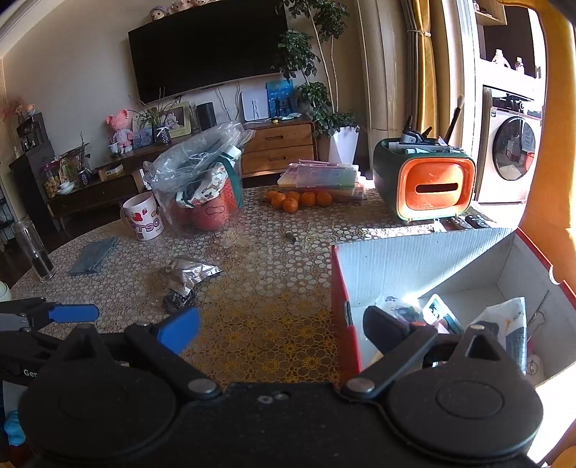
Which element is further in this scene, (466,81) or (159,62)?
(159,62)

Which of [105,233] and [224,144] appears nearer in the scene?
[224,144]

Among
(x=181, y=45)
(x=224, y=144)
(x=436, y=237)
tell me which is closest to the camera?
(x=436, y=237)

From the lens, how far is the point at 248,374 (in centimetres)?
28.4

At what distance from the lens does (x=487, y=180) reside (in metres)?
1.37

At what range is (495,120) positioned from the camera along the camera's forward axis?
1.12m

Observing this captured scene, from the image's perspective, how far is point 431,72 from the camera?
44.30 inches

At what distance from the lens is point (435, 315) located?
24.7 cm

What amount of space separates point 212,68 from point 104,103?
1009 millimetres

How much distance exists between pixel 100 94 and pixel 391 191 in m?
2.37

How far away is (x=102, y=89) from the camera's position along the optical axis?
5.150 ft

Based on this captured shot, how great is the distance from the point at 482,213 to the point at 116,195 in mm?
2251

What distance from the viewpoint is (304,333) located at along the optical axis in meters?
0.33

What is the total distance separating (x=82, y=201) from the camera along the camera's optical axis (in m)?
1.82

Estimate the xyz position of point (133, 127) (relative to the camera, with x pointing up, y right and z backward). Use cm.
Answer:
(97.2, -122.5, -180.7)

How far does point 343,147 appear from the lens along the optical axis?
5.479 ft

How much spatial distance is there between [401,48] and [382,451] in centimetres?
178.6

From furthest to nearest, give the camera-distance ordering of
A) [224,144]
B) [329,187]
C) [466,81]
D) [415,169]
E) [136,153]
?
1. [136,153]
2. [466,81]
3. [329,187]
4. [224,144]
5. [415,169]

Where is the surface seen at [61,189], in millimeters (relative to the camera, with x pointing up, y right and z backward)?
(512, -2000, -1776)

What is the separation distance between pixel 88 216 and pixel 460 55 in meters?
3.10

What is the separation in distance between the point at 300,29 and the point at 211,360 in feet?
6.28

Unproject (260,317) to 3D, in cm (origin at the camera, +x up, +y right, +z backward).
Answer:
(-9.8, -3.0, -35.6)

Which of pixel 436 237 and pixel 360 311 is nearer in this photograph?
pixel 436 237
